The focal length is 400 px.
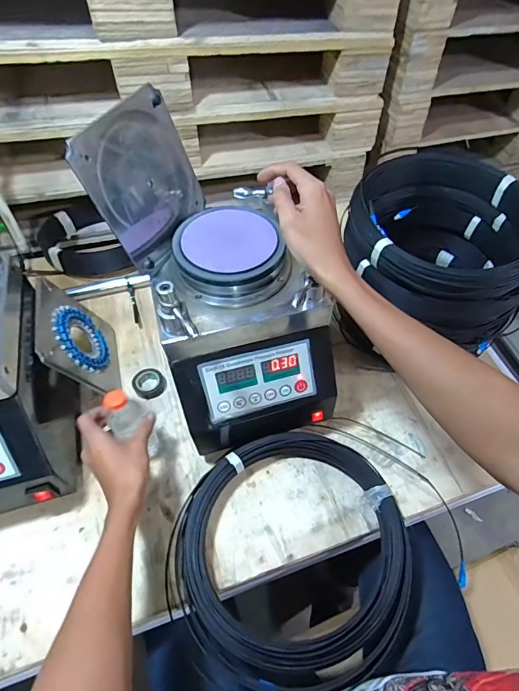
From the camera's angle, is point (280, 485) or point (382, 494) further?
point (280, 485)

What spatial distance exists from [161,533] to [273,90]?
924mm

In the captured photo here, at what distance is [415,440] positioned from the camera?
0.646 meters

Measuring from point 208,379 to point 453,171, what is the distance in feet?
1.777

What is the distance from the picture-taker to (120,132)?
48.6 cm

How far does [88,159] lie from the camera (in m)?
0.458

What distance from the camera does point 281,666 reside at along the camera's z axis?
496mm

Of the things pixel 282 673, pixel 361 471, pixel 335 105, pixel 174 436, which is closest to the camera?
pixel 282 673

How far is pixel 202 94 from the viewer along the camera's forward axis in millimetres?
922

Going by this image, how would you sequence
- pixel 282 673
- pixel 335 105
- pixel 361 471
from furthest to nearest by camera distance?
pixel 335 105 → pixel 361 471 → pixel 282 673

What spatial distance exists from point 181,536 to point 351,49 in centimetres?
98.5

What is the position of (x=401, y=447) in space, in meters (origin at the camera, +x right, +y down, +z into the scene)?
(0.238, 0.171, 0.643)

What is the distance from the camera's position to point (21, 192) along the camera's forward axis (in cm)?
92.9

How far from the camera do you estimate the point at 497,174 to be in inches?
25.09

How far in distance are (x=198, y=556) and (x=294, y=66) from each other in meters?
1.038

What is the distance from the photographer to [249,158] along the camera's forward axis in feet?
3.298

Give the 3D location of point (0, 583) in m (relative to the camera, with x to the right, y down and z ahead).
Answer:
(-0.339, 0.318, 0.562)

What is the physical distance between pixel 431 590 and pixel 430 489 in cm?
14.1

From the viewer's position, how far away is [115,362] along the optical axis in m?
0.779

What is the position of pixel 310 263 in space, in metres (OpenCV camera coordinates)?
(0.056, -0.086, 0.429)

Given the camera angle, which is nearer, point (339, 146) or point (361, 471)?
point (361, 471)

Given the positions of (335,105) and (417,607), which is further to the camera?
(335,105)

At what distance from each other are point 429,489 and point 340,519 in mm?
149
